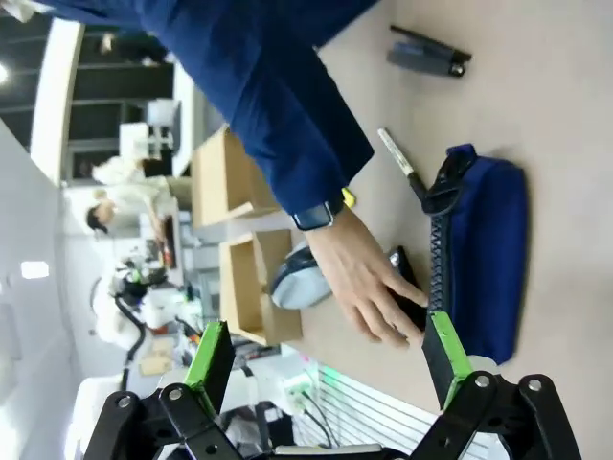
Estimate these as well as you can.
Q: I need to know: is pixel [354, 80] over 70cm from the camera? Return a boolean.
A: false
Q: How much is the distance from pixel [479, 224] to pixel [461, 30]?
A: 23.7cm
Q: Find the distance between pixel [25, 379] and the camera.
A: 240.2cm
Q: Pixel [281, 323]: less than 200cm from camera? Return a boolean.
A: true
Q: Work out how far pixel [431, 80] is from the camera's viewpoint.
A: 38.5cm
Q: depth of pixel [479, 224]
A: 28.4cm
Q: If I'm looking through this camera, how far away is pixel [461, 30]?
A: 33.0cm
